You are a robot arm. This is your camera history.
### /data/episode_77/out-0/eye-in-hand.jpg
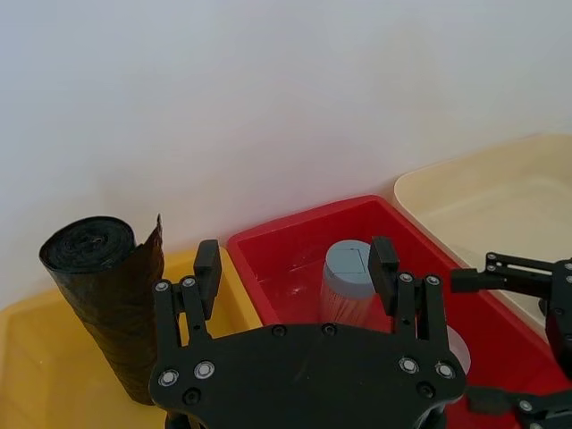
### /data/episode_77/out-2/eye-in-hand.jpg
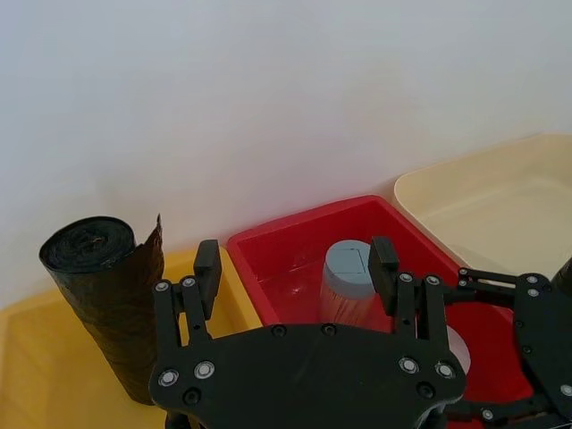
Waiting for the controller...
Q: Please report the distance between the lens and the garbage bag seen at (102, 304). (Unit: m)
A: 0.193
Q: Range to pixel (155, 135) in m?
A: 0.267
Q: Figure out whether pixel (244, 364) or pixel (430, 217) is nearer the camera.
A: pixel (244, 364)
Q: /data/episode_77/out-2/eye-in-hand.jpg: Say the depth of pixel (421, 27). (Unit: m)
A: 0.317
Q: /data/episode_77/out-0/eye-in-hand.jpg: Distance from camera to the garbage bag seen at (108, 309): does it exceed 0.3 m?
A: Nope.
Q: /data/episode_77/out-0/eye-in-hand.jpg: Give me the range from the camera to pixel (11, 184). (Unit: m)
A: 0.242
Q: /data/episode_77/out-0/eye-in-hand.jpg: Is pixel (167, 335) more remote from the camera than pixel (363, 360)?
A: Yep.
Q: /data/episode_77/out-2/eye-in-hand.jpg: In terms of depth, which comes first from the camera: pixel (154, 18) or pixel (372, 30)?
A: pixel (154, 18)
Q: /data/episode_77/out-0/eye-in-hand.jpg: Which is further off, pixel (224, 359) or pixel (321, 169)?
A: pixel (321, 169)
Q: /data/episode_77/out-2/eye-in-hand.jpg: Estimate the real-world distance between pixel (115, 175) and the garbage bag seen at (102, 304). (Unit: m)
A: 0.116
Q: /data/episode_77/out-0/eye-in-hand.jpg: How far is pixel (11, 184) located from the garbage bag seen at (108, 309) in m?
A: 0.126
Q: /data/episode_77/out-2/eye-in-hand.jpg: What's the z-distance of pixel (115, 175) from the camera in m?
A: 0.270
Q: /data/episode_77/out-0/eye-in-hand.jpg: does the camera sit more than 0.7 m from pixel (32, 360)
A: Nope.
